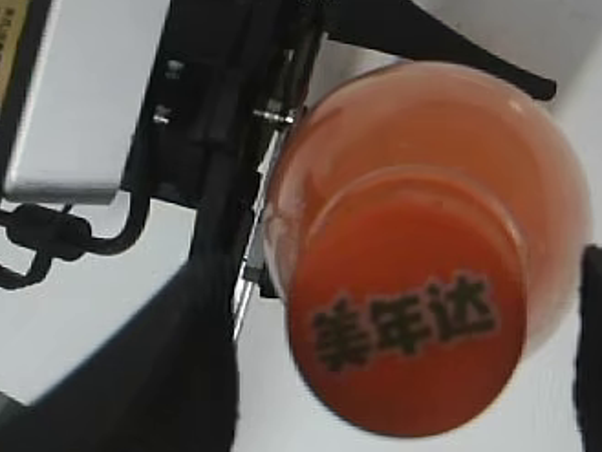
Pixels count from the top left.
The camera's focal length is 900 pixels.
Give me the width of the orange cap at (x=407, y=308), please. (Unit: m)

0.027 m

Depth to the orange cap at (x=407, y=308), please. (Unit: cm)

9.9 cm

